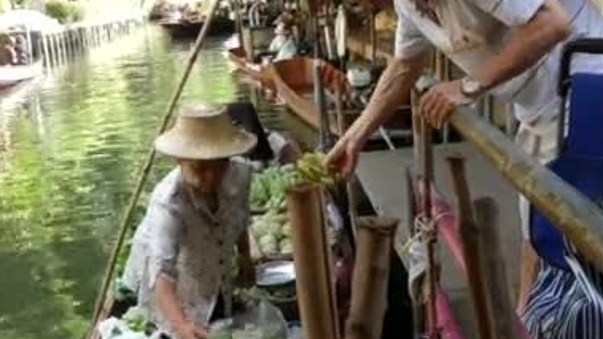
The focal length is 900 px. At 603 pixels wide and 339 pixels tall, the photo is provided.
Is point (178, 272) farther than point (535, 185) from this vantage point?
Yes

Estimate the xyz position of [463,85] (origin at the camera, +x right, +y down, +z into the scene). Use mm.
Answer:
(411, -214, 2268)

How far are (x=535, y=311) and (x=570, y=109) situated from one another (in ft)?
1.50

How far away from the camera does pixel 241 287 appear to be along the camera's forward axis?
4.69 metres

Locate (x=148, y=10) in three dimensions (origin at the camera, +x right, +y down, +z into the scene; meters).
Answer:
(-9.97, -10.39, 59.47)

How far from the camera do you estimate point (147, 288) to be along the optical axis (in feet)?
13.8

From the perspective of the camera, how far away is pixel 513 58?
2148 mm

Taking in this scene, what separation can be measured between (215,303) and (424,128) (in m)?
1.86

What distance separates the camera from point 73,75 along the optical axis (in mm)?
27732

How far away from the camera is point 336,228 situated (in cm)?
587

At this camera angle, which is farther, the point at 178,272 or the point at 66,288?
the point at 66,288

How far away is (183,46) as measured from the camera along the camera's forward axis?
36966mm

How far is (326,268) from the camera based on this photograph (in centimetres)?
129

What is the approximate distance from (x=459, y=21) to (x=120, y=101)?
62.2 feet

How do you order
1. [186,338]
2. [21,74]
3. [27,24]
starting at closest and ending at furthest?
[186,338], [21,74], [27,24]

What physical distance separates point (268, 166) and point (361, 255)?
708 centimetres

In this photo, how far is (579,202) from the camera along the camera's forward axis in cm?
132

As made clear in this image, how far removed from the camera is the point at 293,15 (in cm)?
2029

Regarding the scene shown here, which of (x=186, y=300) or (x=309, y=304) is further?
(x=186, y=300)

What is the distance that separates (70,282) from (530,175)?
24.9 feet

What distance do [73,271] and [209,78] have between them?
1436 centimetres

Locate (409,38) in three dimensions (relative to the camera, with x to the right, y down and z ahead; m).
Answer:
(0.34, -0.41, 2.84)

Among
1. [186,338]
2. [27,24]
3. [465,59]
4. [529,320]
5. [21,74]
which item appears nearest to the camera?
[529,320]
